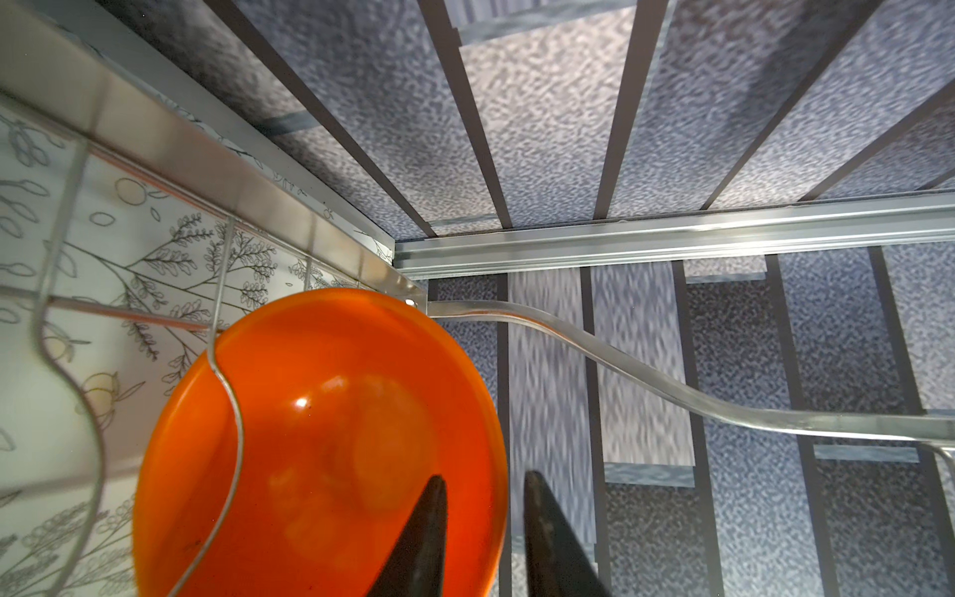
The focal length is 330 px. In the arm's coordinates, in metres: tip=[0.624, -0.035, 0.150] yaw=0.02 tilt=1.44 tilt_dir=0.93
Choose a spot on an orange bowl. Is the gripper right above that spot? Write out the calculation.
Orange bowl: at (363, 394)
Spot straight below the gripper: (483, 491)
Error right in the picture: about 0.015 m, ignoring height (the point only appears left of the landing spot because of the viewpoint)
Error up in the picture: about 0.030 m
Picture right, in the arm's axes = (cos(yaw), sin(yaw)) = (cos(0.02), sin(0.02)) = (1.000, 0.020)
Picture up, in the arm's axes = (-sin(yaw), cos(yaw)) = (-0.020, 1.000)
Move = error right * picture right + error up * picture up = 0.015 * (1.000, 0.020) + 0.030 * (-0.020, 1.000) = (0.014, 0.030) m
Goal = tip + move = (0.624, -0.035) + (0.014, 0.030) = (0.638, -0.005) m
Distance to move = sqrt(0.014^2 + 0.030^2) = 0.033 m
Lined up (within 0.02 m)? 0.033 >= 0.02, so no
